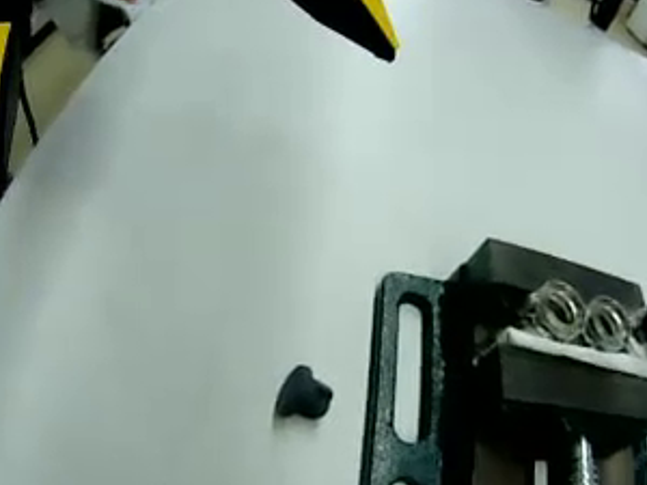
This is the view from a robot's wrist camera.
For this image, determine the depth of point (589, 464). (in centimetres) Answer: 11.7 cm.
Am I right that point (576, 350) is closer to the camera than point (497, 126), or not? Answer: Yes.
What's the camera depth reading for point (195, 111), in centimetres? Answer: 23.8 cm.
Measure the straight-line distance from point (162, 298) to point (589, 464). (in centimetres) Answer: 16.5 cm.
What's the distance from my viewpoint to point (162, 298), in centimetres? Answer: 16.8 cm.
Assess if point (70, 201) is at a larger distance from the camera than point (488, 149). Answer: No.
